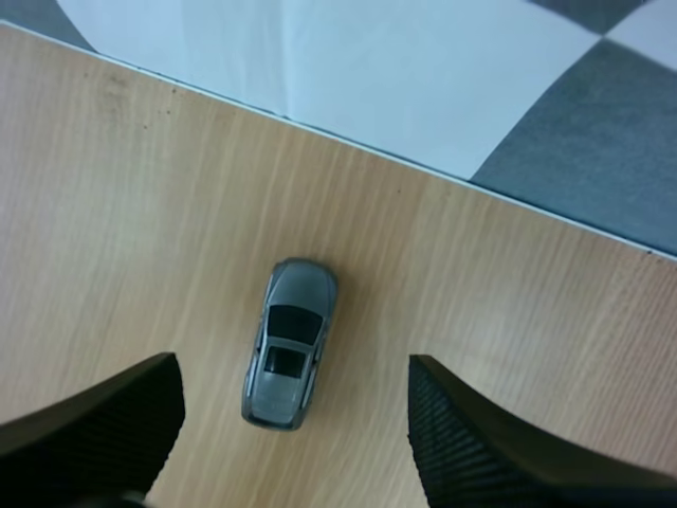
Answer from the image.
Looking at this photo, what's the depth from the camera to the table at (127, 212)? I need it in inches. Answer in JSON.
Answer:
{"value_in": 6.4}
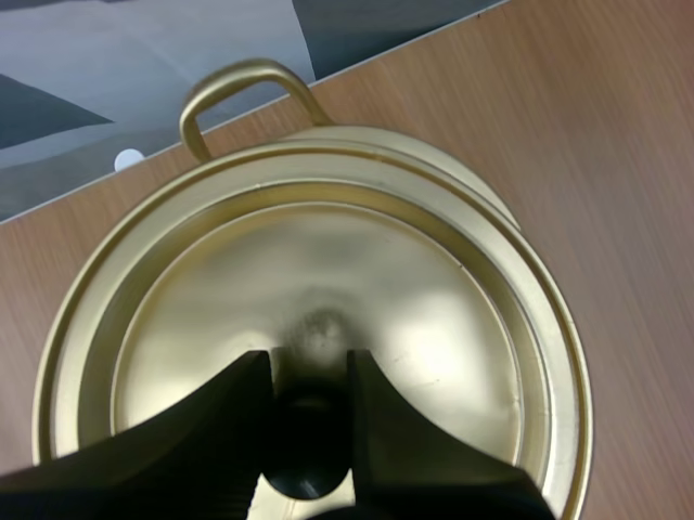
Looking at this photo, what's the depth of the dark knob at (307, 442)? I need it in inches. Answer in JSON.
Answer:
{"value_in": 4.6}
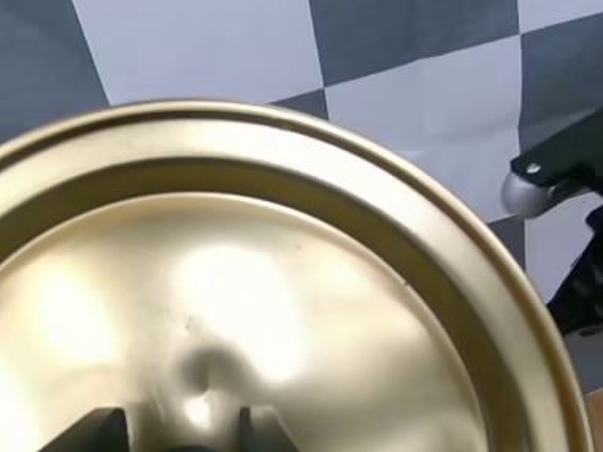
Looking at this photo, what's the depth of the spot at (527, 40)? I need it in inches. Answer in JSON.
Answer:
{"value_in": 19.7}
